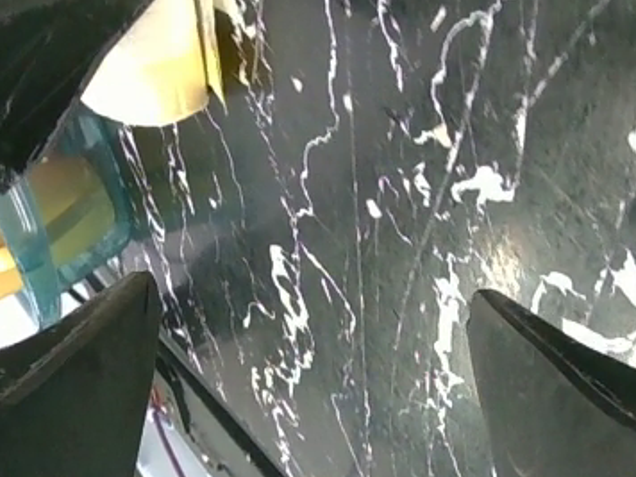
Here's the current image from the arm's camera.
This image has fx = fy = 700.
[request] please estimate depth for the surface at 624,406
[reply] 8.4 centimeters.
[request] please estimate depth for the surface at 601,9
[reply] 13.2 centimeters.
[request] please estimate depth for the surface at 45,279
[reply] 42.6 centimeters.
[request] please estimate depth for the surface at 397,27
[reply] 18.0 centimeters.
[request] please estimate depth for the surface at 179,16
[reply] 25.3 centimeters.
